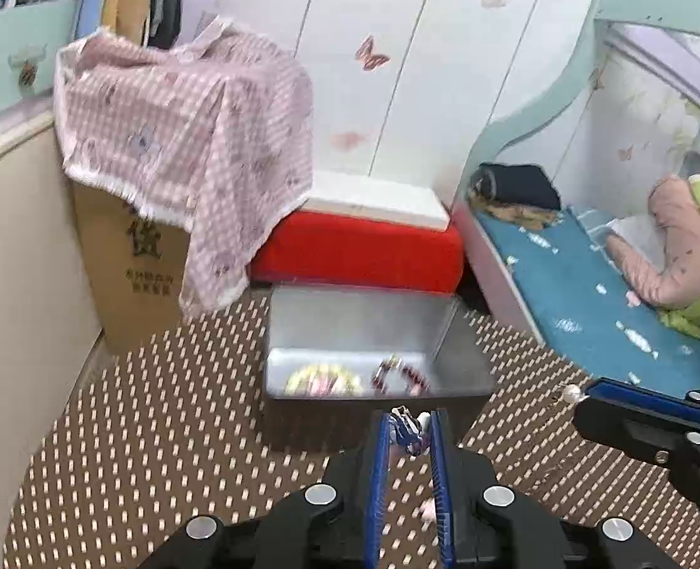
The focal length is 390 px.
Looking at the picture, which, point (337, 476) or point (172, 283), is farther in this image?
point (172, 283)

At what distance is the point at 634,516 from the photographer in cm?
21.2

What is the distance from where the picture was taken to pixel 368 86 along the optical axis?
1.362 metres

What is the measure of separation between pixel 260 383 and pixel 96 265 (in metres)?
0.929

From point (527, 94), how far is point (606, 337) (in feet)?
3.395

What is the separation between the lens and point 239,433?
249 mm

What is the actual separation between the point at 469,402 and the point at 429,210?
123.5cm

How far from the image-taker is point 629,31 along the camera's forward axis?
1.056 metres

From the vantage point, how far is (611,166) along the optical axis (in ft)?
4.864

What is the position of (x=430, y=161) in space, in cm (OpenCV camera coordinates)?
(32.1, -52.0, 154.7)

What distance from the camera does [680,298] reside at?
98.8 centimetres

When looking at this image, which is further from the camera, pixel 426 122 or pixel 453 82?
pixel 426 122

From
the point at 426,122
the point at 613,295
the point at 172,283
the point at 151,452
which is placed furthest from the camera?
the point at 426,122

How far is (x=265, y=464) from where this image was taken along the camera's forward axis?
233 millimetres

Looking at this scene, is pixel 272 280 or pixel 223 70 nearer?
pixel 223 70

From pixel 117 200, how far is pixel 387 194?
3.151 feet

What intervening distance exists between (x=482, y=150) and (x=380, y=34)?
63.5cm

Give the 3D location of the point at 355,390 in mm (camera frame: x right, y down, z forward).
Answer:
(3, 80, 286)

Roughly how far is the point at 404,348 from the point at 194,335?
0.595 ft

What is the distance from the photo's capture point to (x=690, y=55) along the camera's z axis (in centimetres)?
102.8

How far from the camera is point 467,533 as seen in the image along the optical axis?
64 millimetres

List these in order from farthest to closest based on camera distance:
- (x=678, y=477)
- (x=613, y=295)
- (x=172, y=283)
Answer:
(x=613, y=295) > (x=172, y=283) > (x=678, y=477)

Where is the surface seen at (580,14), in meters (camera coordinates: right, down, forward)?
(0.858, -1.148, 1.094)
